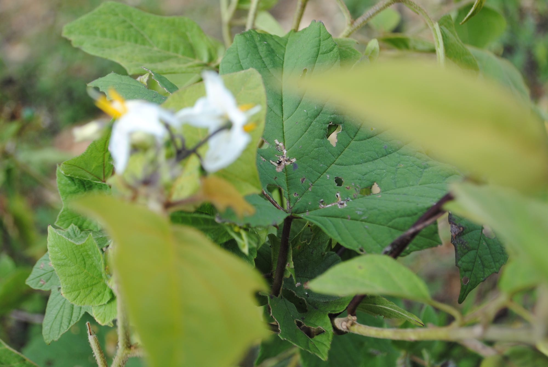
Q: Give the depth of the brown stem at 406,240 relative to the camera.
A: 18.0 cm.
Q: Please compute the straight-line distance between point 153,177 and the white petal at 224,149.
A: 2.0 cm.
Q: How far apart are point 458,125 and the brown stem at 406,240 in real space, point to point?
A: 7.3 cm.
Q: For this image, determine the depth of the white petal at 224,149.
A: 15.1 cm.
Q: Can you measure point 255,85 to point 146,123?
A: 3.8 cm.
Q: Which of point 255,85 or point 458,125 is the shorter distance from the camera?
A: Point 458,125.
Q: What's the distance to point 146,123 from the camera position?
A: 14.5 cm.
